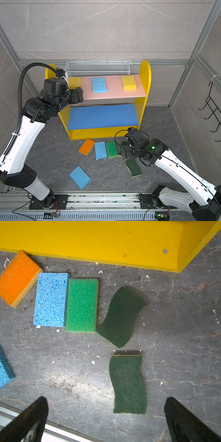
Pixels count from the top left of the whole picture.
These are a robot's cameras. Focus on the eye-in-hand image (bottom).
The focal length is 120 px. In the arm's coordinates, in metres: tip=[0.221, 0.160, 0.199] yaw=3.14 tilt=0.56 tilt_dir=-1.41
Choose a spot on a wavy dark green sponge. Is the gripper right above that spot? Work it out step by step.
Wavy dark green sponge: pixel (127, 383)
Going straight down, the gripper lands at: (114, 364)
Offset right in the picture ≈ 0.029 m
Offset up in the picture ≈ -0.037 m
Picture right, in the arm's axes = (cos(yaw), sin(yaw)) = (cos(3.14), sin(3.14)) = (-1.000, 0.002)
Picture up, in the arm's axes = (-sin(yaw), cos(yaw)) = (-0.002, -1.000)
Move = offset right × picture right + offset up × picture up = 0.029 × (-1.000, 0.002) + (-0.037) × (-0.002, -1.000) = (-0.029, 0.037) m
Target = tip + move = (0.221, 0.160) + (-0.029, 0.037) = (0.192, 0.197) m
Distance to move = √((-0.029)² + 0.037²) = 0.047 m
Lined up (within 0.02 m)? 0.047 ≥ 0.02, so no
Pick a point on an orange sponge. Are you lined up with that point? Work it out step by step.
Orange sponge: pixel (17, 278)
Going straight down, the gripper lands at: (114, 364)
Offset right in the picture ≈ -0.231 m
Offset up in the picture ≈ 0.189 m
Picture right, in the arm's axes = (cos(yaw), sin(yaw)) = (cos(3.14), sin(3.14)) = (-1.000, 0.002)
Picture up, in the arm's axes = (-sin(yaw), cos(yaw)) = (-0.002, -1.000)
Move = offset right × picture right + offset up × picture up = -0.231 × (-1.000, 0.002) + 0.189 × (-0.002, -1.000) = (0.231, -0.189) m
Target = tip + move = (0.221, 0.160) + (0.231, -0.189) = (0.452, -0.029) m
Distance to move = √(0.231² + (-0.189)²) = 0.298 m
Lined up (within 0.02 m)? 0.298 ≥ 0.02, so no
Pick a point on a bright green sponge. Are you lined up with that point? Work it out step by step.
Bright green sponge: pixel (81, 305)
Going straight down, the gripper lands at: (114, 364)
Offset right in the picture ≈ -0.070 m
Offset up in the picture ≈ 0.121 m
Picture right, in the arm's axes = (cos(yaw), sin(yaw)) = (cos(3.14), sin(3.14)) = (-1.000, 0.002)
Picture up, in the arm's axes = (-sin(yaw), cos(yaw)) = (-0.002, -1.000)
Move = offset right × picture right + offset up × picture up = -0.070 × (-1.000, 0.002) + 0.121 × (-0.002, -1.000) = (0.070, -0.121) m
Target = tip + move = (0.221, 0.160) + (0.070, -0.121) = (0.291, 0.039) m
Distance to move = √(0.070² + (-0.121)²) = 0.140 m
Lined up (within 0.02 m)? 0.140 ≥ 0.02, so no
